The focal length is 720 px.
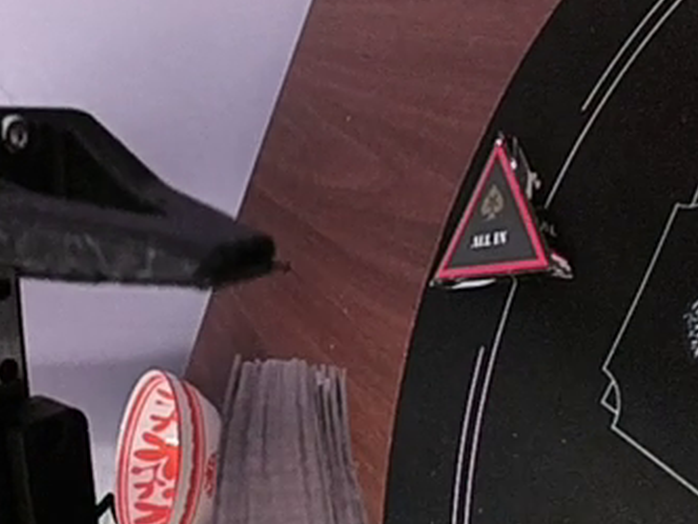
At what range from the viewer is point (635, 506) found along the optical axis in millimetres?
201

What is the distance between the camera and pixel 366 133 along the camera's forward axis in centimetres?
38.7

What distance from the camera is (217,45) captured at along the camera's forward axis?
0.520 m

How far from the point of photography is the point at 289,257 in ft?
1.417

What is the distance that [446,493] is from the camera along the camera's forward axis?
0.892 feet

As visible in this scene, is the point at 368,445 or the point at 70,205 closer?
the point at 70,205

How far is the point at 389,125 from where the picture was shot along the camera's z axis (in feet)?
1.217

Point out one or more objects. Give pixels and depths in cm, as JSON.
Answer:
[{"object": "red triangle marker", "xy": [495, 228], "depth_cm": 26.9}]

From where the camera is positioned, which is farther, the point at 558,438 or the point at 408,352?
the point at 408,352

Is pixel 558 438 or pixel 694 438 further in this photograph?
pixel 558 438

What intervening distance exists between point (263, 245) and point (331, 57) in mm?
380

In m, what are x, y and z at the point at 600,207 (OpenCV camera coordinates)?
(0.088, -0.018, 0.240)

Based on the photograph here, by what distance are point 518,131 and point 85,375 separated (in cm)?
42.5

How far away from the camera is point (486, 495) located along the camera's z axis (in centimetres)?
25.4

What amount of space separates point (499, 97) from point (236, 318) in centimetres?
25.0

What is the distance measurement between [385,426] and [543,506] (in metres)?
0.101

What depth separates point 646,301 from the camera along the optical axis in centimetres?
21.6

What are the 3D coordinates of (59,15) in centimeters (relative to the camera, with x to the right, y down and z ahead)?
(-21.0, -17.9, 47.0)
